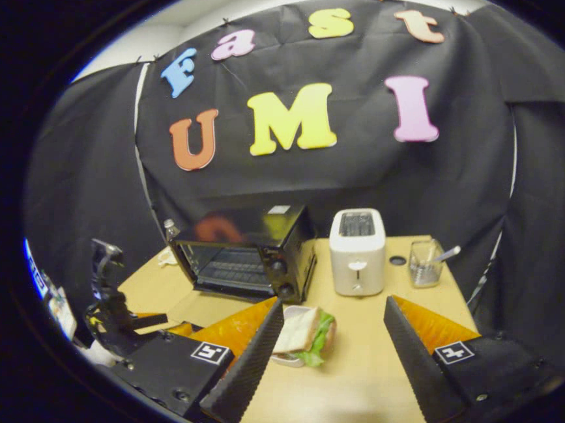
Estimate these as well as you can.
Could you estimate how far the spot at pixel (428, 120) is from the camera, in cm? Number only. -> 53.4
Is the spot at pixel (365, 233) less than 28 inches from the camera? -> yes
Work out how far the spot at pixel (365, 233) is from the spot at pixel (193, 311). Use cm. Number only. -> 50.2
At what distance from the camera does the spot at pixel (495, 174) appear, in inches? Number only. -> 18.4
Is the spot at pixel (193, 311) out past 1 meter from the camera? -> no
